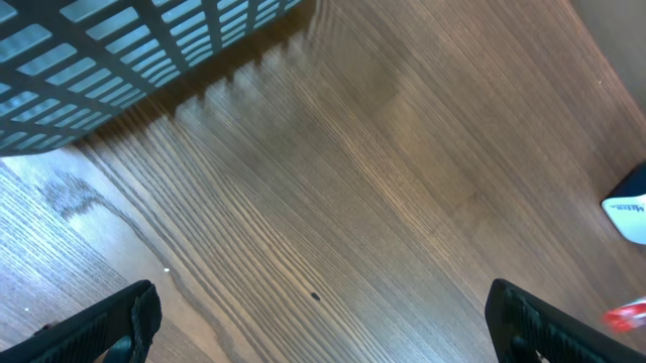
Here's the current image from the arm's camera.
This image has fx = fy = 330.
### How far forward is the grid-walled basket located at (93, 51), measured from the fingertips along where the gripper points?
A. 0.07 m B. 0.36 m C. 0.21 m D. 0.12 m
D

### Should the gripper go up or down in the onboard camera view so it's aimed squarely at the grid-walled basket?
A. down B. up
B

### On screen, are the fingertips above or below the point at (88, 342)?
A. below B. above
B

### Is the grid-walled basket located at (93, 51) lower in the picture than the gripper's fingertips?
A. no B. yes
A

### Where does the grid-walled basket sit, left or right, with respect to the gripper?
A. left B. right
A

